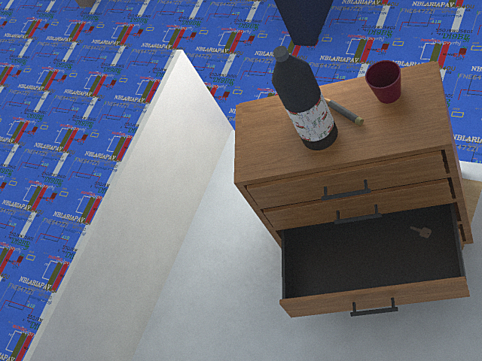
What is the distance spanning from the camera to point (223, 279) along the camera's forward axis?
7.227ft

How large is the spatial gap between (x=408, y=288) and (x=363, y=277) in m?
0.181

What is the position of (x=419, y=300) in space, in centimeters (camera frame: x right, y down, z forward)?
(44.3, 29.9, 178.5)

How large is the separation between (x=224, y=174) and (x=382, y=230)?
665 millimetres

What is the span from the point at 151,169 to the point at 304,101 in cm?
71.9

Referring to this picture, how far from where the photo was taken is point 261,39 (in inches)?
144.56

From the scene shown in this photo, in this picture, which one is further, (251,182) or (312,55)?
(312,55)

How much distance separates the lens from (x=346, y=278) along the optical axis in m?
1.899

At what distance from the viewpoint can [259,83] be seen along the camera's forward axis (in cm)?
352.3

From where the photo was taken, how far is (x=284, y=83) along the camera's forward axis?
1.498m

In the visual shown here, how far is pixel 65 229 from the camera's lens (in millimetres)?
3494

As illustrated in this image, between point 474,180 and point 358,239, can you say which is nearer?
point 358,239

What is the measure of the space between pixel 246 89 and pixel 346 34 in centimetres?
55.2

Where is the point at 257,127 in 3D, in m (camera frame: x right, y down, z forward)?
(0.040, -0.133, 1.791)

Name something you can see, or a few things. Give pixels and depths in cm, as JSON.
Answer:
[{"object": "cup", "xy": [383, 78], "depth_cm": 169.6}]

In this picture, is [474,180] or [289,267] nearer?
[289,267]

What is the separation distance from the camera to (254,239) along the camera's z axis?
223.5 centimetres

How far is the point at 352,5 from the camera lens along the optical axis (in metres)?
3.566
